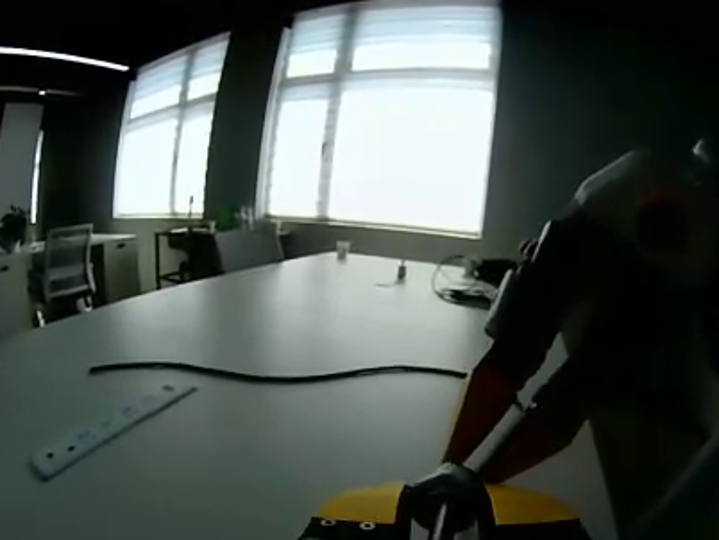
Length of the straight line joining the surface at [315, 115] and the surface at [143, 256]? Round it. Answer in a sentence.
The distance from the surface at [315, 115] to the surface at [143, 256] is 9 feet.
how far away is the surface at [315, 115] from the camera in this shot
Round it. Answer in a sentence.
The distance from the camera to the surface at [315, 115] comes out to 9 feet.
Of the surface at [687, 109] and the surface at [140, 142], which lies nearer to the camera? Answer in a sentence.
In this photo, of the surface at [687, 109] and the surface at [140, 142], the one closer to the camera is the surface at [687, 109].
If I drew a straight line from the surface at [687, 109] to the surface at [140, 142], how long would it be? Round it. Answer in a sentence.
The distance separating the surface at [687, 109] and the surface at [140, 142] is roughly 18 feet.
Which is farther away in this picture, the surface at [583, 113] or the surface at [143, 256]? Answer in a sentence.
Of the surface at [583, 113] and the surface at [143, 256], the one farther from the camera is the surface at [143, 256].
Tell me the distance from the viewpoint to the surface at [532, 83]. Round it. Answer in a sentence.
The distance from the camera to the surface at [532, 83] comes out to 7 feet.
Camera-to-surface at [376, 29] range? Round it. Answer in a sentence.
The surface at [376, 29] is at a depth of 8 feet.
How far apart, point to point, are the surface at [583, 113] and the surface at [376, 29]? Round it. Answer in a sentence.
Measured point to point, the surface at [583, 113] and the surface at [376, 29] are 6 feet apart.
